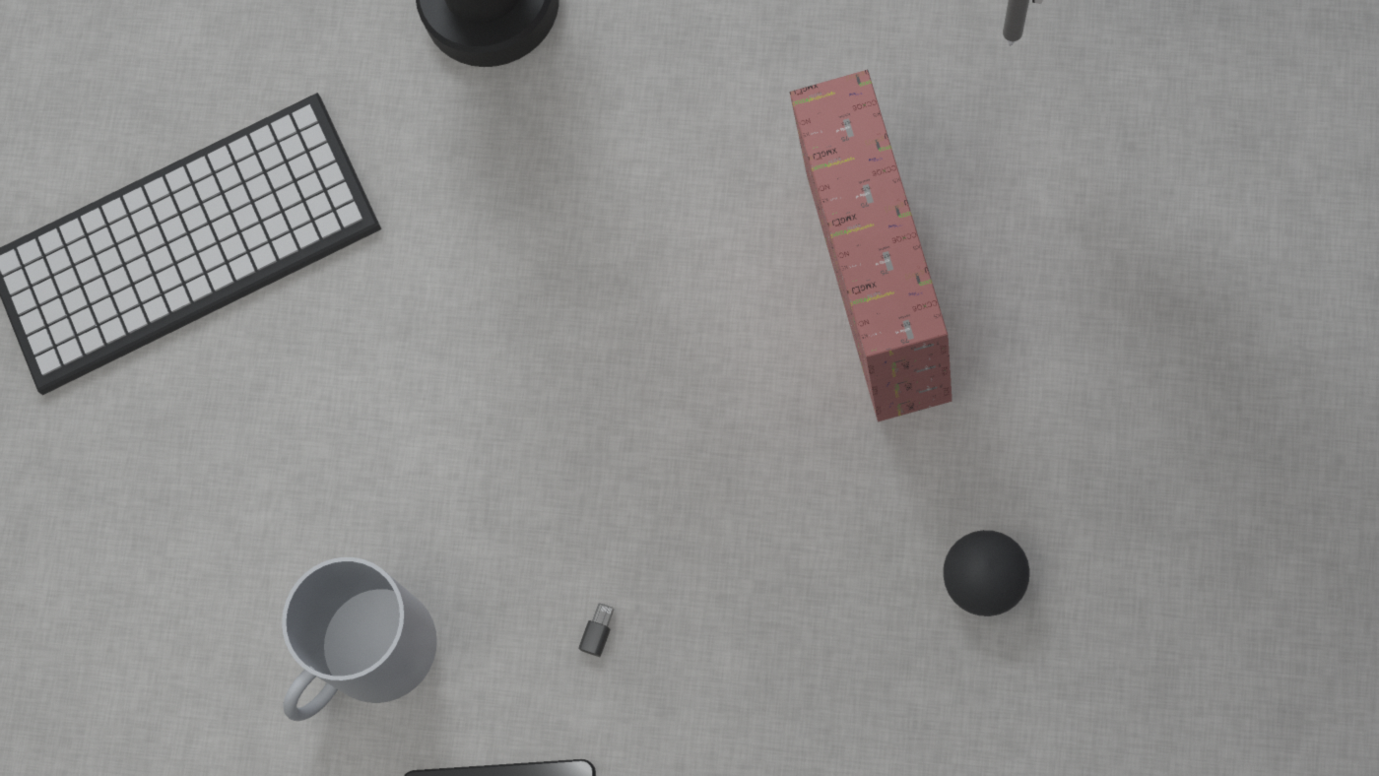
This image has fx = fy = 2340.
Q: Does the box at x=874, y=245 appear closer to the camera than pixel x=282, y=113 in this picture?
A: Yes.
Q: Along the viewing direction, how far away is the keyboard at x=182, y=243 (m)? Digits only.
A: 1.87
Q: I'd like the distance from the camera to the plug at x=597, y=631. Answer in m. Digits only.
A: 1.74
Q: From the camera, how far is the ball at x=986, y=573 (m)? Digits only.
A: 1.67
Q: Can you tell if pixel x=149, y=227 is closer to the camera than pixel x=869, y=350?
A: No.
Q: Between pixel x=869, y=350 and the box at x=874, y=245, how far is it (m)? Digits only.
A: 0.08
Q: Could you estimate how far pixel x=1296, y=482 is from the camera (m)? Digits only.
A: 1.72
